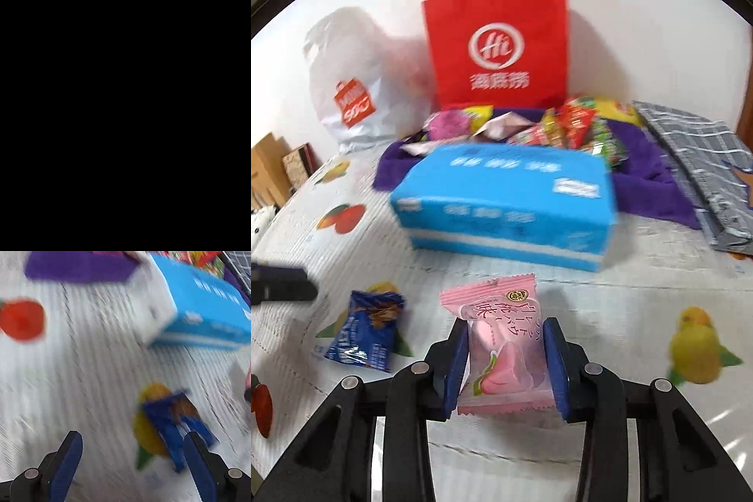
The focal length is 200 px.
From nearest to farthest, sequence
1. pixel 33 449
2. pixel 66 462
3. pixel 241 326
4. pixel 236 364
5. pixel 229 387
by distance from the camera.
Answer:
pixel 66 462 < pixel 33 449 < pixel 241 326 < pixel 229 387 < pixel 236 364

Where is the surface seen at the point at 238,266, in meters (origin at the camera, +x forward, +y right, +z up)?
(0.332, 0.247, 0.248)

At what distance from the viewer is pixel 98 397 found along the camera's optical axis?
0.145 metres

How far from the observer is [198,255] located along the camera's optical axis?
9.69 inches

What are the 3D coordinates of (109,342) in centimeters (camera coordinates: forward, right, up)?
(17.0, -1.4, 3.0)

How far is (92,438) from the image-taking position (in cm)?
13.0

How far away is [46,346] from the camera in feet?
0.475

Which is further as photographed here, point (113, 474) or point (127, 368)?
point (127, 368)

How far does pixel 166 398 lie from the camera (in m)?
0.163

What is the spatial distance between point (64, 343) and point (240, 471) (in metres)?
0.148

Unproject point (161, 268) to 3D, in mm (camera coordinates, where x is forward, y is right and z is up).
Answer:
(159, 32, 100)

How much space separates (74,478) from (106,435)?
0.126 ft

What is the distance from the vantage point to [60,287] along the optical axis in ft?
0.572

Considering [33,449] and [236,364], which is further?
[236,364]

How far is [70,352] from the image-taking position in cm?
15.2

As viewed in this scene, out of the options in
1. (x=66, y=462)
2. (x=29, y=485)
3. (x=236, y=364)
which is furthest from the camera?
(x=236, y=364)

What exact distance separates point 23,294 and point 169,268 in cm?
13.9

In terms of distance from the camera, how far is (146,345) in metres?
0.186

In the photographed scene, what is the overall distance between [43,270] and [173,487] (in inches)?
9.07

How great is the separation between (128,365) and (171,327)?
0.049m

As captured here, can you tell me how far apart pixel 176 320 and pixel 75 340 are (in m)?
0.084

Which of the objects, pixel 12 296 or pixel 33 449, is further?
pixel 12 296

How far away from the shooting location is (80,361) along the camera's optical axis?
0.498 feet
